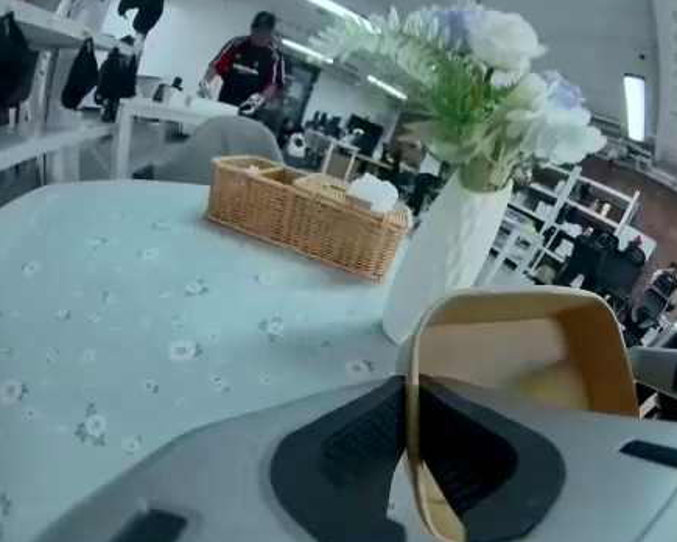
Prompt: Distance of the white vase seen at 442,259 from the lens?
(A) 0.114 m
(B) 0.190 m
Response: B

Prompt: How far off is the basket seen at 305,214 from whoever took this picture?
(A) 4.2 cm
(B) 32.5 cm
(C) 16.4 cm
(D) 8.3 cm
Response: B

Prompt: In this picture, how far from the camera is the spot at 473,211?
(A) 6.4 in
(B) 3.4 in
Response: A

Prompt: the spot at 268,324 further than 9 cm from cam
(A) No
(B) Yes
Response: B

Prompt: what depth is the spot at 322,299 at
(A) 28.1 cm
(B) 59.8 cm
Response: A

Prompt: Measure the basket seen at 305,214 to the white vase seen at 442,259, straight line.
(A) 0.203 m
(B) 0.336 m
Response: A

